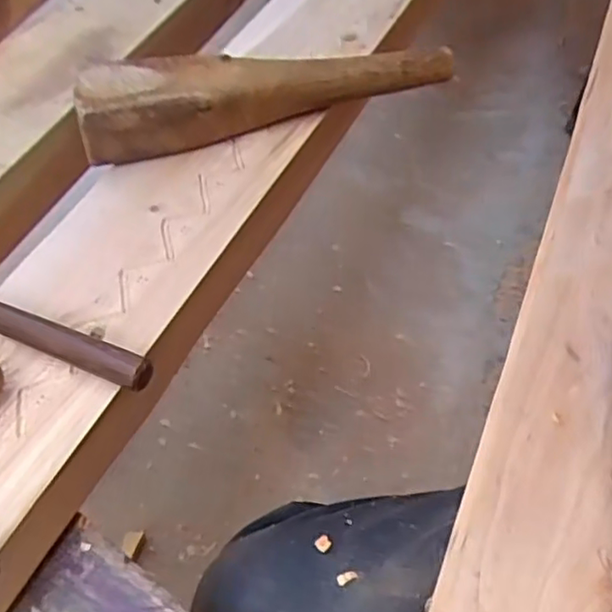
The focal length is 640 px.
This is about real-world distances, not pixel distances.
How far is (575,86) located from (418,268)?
0.969 m

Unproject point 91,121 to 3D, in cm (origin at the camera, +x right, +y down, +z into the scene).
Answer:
(-13.6, -11.6, 40.1)

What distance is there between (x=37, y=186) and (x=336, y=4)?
34.9cm

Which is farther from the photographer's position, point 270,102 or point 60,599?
point 270,102

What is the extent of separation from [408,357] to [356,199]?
370mm

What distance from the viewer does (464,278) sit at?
3.955 ft

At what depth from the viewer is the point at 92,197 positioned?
41.5 cm

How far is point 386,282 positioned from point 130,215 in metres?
0.828

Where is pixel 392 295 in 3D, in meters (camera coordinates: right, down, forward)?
(0.160, -0.020, 1.180)

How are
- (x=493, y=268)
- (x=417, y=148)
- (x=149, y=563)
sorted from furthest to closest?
(x=417, y=148)
(x=493, y=268)
(x=149, y=563)

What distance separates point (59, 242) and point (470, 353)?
0.840 m

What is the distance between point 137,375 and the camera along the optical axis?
1.044ft

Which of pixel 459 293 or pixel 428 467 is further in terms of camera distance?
pixel 459 293

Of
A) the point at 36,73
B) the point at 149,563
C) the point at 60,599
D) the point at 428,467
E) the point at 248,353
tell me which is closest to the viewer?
the point at 60,599

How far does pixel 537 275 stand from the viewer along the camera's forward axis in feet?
1.357

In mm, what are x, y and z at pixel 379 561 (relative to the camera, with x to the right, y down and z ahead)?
(39, 137, 341)

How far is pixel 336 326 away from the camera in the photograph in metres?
1.119

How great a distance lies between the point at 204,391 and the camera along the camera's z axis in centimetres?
102.7

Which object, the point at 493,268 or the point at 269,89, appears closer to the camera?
the point at 269,89

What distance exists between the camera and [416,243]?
1.258 meters

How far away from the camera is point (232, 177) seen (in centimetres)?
43.6

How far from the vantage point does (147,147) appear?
1.398 feet

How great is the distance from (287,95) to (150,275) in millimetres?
165
